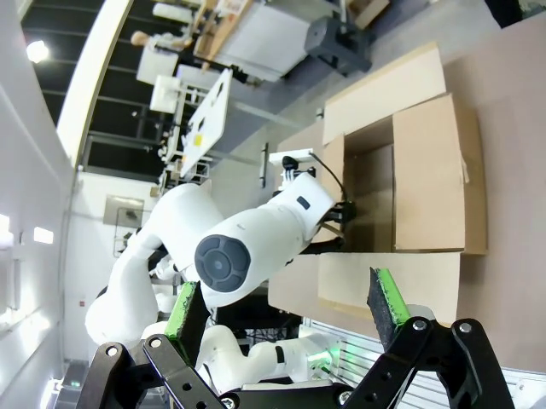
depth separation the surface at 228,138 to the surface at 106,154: 0.73 meters
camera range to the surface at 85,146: 4.78 meters
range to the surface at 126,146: 5.15 meters
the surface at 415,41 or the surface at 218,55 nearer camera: The surface at 415,41
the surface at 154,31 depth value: 4.84 meters
